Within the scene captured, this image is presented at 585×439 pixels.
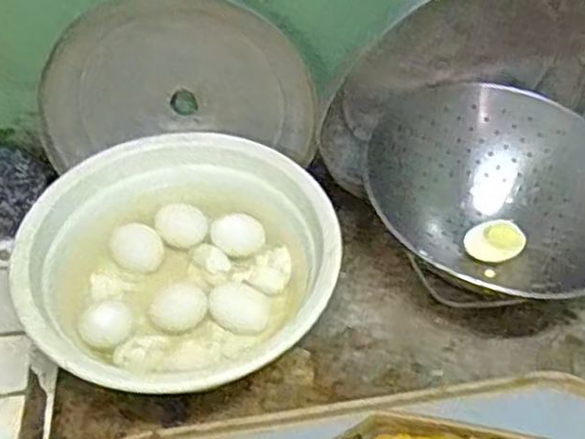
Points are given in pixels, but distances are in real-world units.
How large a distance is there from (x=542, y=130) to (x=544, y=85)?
41 millimetres

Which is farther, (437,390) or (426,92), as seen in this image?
(426,92)

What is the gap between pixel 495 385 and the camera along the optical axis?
1.994 ft

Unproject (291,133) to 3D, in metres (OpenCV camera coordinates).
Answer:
(-0.001, -0.079, 0.689)

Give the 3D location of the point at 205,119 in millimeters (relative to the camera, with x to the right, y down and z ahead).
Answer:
(-80, -92, 693)

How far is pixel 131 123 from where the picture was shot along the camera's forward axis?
0.686 m

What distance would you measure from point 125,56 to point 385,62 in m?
0.227

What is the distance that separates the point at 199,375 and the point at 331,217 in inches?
6.40

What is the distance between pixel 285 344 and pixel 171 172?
0.215 metres

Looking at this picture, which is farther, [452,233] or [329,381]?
[452,233]

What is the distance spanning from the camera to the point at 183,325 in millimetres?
623

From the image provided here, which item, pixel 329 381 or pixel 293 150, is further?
pixel 293 150

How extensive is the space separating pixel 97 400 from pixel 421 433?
0.856 ft

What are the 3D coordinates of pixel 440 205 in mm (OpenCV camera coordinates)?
(139, -13, 695)

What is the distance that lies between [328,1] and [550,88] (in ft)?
0.736

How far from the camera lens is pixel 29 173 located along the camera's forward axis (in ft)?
2.320

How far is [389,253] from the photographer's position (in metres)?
0.701

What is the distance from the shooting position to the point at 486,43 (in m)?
0.661

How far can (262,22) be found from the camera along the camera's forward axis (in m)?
0.651

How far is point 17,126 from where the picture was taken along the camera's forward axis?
688 mm

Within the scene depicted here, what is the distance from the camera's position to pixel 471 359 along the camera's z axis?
2.082ft
